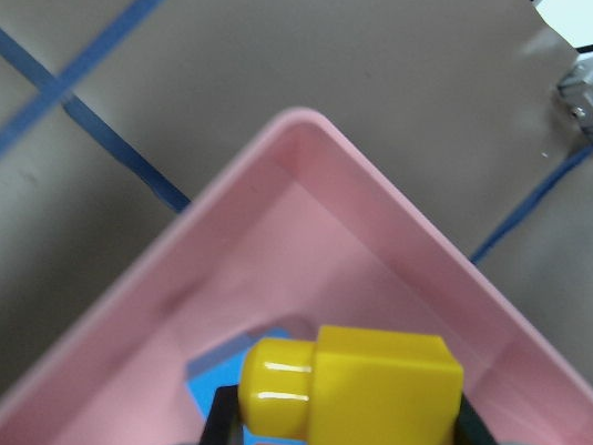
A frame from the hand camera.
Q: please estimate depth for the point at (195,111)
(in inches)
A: 11.2 inches
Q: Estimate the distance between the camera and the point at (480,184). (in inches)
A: 12.9 inches
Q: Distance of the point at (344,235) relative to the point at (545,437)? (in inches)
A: 8.2 inches
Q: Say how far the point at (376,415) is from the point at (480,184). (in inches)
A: 8.9 inches
